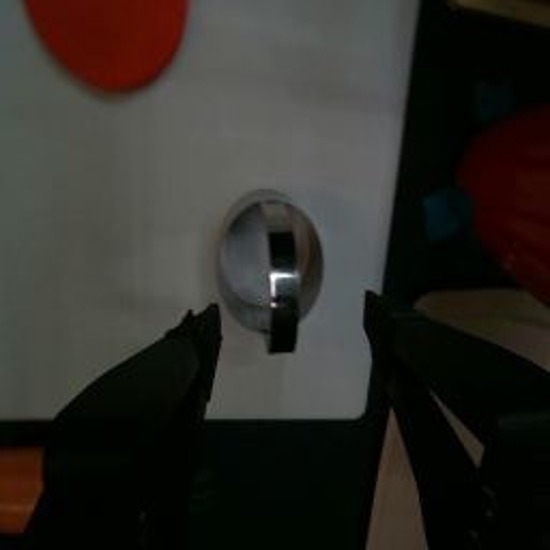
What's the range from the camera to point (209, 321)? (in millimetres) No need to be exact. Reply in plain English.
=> That's 128 millimeters.
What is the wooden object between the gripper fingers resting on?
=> The object between the gripper fingers is shiny metal, not wooden, and it rests on a white board.
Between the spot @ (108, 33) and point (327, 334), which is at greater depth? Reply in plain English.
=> The farther one is point (327, 334).
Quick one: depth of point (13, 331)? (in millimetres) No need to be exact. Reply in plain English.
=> Around 205 millimeters.
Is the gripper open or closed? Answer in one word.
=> Open
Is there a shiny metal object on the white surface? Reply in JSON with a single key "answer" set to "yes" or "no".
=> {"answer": "yes"}
